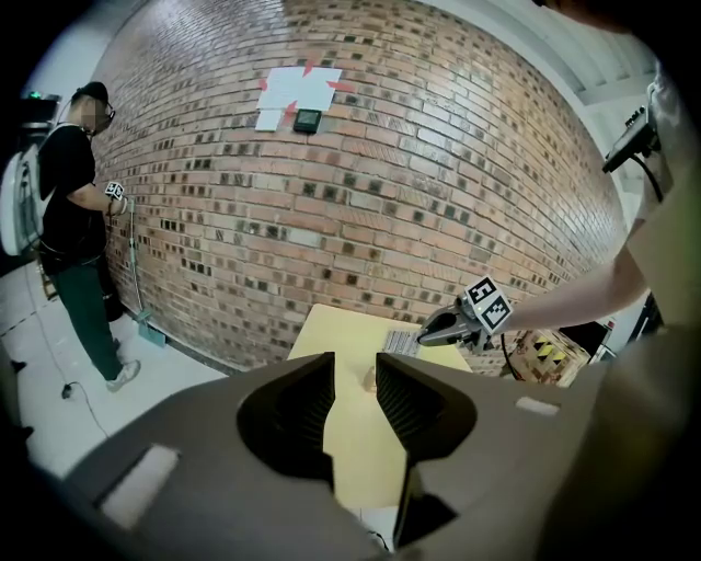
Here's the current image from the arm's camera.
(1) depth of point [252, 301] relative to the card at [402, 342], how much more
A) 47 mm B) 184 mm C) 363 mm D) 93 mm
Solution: C
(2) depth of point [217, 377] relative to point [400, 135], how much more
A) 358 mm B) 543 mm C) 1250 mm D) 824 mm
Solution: A
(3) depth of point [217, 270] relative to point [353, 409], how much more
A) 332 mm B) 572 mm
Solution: A
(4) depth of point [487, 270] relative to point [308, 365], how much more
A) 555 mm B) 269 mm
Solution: A
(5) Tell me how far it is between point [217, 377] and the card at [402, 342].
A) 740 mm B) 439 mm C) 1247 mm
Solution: C
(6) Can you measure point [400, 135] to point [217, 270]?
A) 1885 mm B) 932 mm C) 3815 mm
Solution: B
